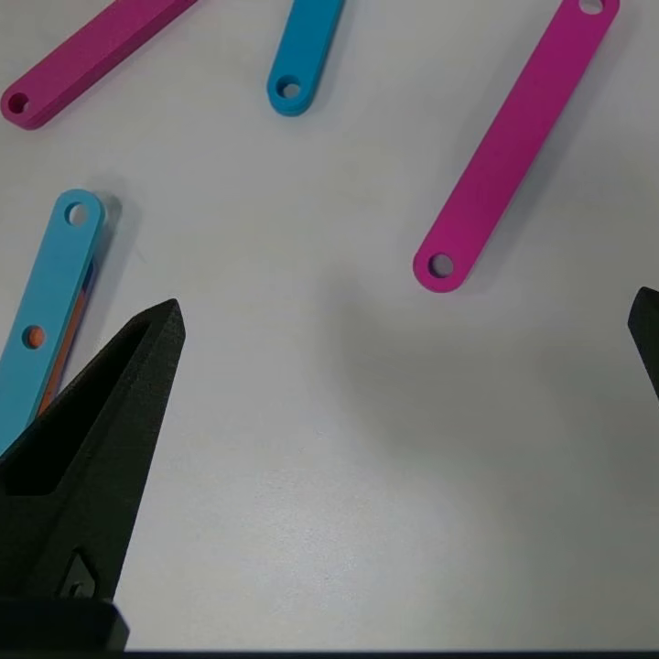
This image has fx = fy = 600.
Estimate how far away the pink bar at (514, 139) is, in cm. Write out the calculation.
True span: about 2.0 cm
Edge pixels: (491, 126), (538, 153)
Span in the image = sqrt((538 - 491)^2 + (153 - 126)^2) = 54 px
Depth = focal length * true span / span in the image = 600 * 2.0 / 54 = 22.2 cm
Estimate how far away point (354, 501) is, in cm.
21.7
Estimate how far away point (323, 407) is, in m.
0.223
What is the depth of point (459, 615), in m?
0.209
